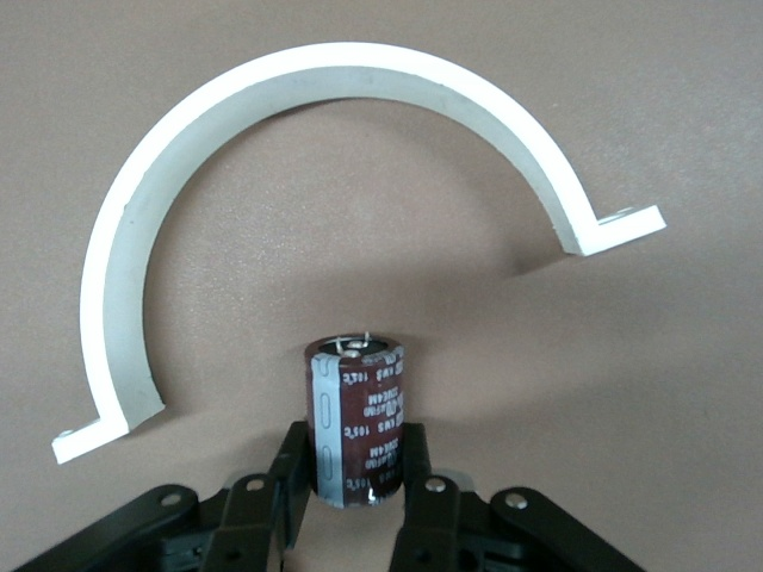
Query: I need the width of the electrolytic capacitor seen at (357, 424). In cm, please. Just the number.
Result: 2.8
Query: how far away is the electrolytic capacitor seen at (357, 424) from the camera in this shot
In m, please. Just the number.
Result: 0.127
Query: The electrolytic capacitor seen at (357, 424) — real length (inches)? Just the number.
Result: 1.9
